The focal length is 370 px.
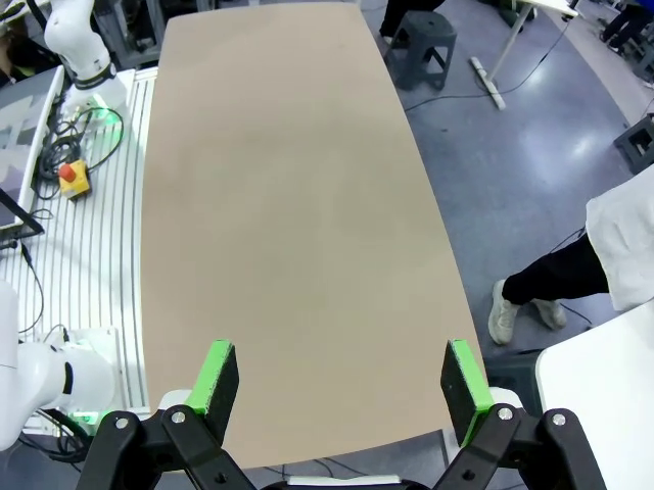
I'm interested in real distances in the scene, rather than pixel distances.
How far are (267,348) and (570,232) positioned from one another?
1961mm

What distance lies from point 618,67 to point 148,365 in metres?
4.610

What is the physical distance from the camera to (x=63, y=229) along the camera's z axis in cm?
78.5

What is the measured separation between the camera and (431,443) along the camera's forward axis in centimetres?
138.1

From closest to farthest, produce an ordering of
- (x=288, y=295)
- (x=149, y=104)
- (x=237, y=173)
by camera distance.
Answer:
1. (x=288, y=295)
2. (x=237, y=173)
3. (x=149, y=104)

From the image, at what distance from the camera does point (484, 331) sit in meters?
1.585

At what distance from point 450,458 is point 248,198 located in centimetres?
132.8

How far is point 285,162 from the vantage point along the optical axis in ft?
2.442

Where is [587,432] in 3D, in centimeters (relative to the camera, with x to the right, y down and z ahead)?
(55.9, 38.6, 59.8)

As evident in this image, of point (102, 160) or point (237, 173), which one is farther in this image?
point (102, 160)

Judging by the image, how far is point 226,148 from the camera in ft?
2.441

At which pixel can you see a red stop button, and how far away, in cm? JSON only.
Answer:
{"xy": [73, 176], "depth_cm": 76.2}

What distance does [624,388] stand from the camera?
0.637 meters

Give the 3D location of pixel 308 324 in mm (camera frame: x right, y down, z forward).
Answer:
(-37, 120, 631)

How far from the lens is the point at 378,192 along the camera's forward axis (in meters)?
0.741

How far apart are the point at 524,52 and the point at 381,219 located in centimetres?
280.2

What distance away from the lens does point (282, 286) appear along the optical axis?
2.134 feet

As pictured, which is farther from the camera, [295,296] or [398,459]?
[398,459]
